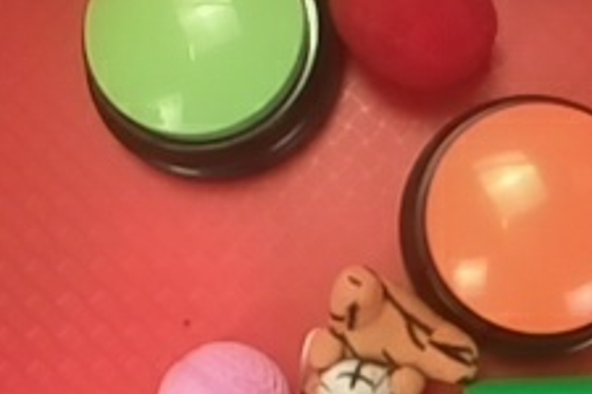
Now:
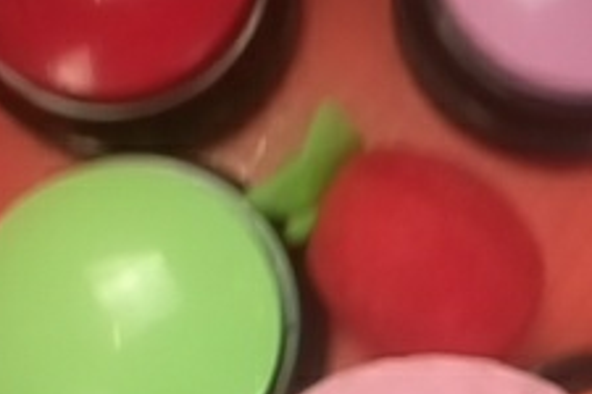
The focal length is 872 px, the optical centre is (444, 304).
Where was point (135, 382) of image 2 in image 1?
[197, 69]
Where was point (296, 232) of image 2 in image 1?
out of view
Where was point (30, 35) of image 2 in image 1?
out of view
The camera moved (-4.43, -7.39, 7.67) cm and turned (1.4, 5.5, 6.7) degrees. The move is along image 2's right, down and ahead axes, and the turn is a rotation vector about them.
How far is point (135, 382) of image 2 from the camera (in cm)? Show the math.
Match in image 1: (197, 69)
Lens distortion: small
With the camera's turn undone = (197, 69) rotated by (-1.4, -5.5, -6.7) degrees = (80, 120)
Parallax in y = 120 - 382 = -262 px
Pixels from centre = 120 - 304 = -184 px
Depth = (focal length · move down - pixels from centre · move ahead) / parallax = (872 · (-7.39) - (-184) · 7.67) / (-262) = (-6444.08 - (-1411.28)) / (-262) = -5032.8 / (-262) = 19.2 cm
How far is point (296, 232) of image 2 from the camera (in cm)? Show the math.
Match in image 1: out of view, so can't triangulate
Depth by eye ≈ 20.2 cm
